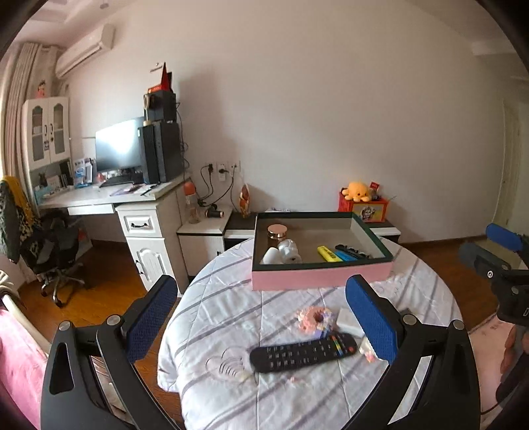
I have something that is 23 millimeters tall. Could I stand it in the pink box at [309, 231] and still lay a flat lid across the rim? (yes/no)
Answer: yes
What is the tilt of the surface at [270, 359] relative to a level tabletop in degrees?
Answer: about 4 degrees
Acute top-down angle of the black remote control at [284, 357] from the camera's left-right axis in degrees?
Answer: about 10 degrees
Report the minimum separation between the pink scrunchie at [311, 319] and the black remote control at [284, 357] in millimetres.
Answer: about 10 millimeters
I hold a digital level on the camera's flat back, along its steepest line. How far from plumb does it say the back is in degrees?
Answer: about 24 degrees
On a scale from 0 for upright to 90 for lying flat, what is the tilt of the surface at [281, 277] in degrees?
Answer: about 4 degrees
